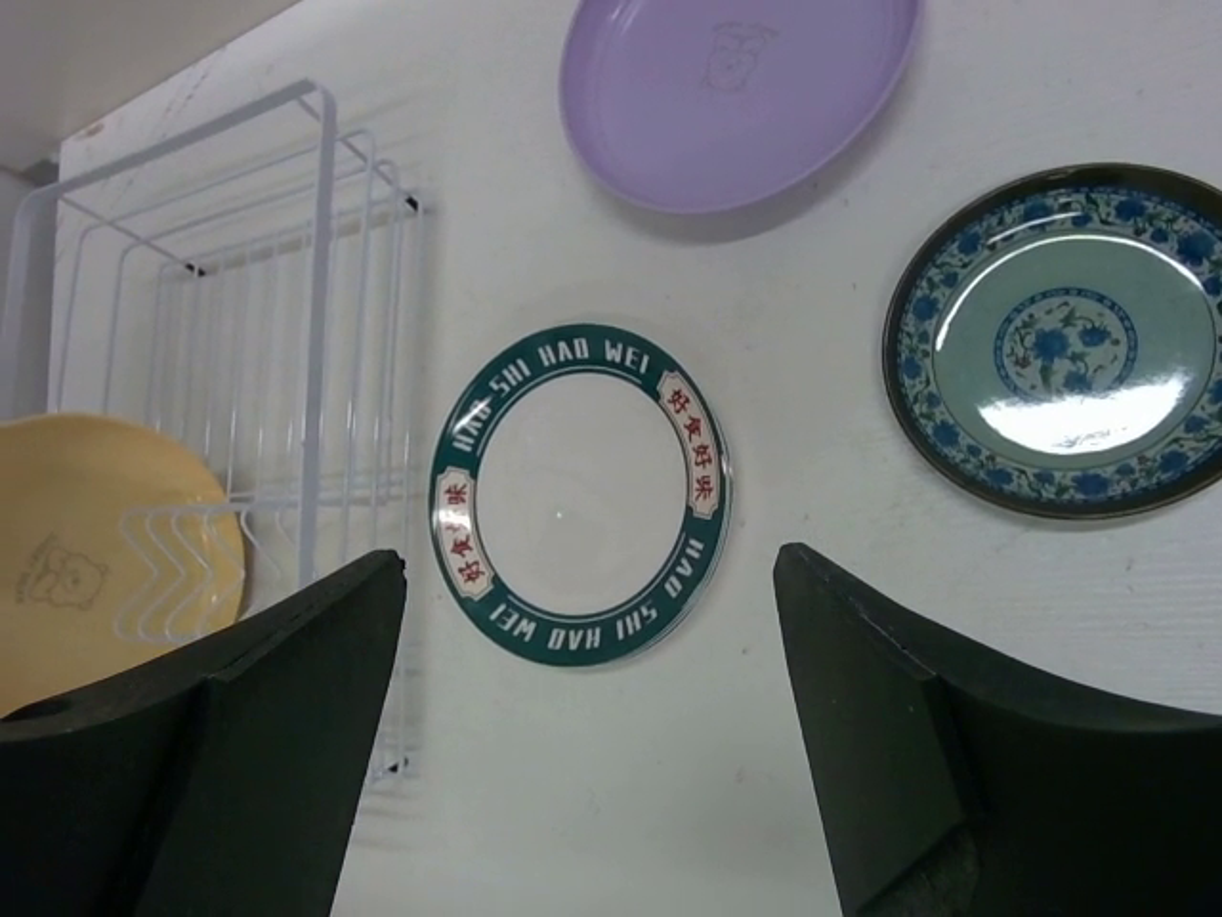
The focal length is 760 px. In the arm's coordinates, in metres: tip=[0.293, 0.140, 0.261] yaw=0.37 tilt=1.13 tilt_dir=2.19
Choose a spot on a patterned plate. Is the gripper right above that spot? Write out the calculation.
Patterned plate: pixel (1054, 354)
Spot straight below the gripper: (837, 590)
Error right in the image ≈ 0.100 m
Error up in the image ≈ 0.098 m
Image right, in the arm's axes = (cos(yaw), sin(yaw)) = (cos(0.37), sin(0.37)) = (0.932, 0.362)
Image up, in the arm's axes = (-sin(yaw), cos(yaw)) = (-0.362, 0.932)
Move = error right × image right + error up × image up = 0.100 × (0.932, 0.362) + 0.098 × (-0.362, 0.932) = (0.058, 0.128) m
New position = tip + move = (0.293, 0.140) + (0.058, 0.128) = (0.351, 0.268) m
Distance to move = √(0.058² + 0.128²) = 0.141 m
Lined up (within 0.02 m)? 0.141 ≥ 0.02, so no
